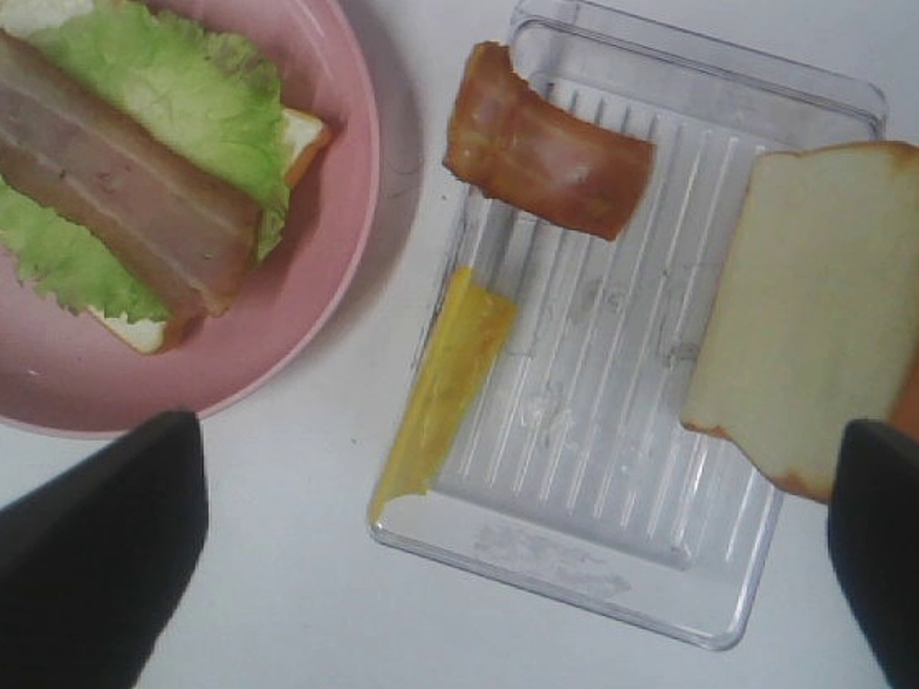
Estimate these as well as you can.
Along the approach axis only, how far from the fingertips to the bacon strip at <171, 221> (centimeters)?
Roughly 18.5 centimeters.
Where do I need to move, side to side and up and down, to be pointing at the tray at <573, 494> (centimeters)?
You'd go 2.3 centimeters right and 12.8 centimeters down.
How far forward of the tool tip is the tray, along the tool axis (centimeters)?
Roughly 16.9 centimeters ahead of the tips.
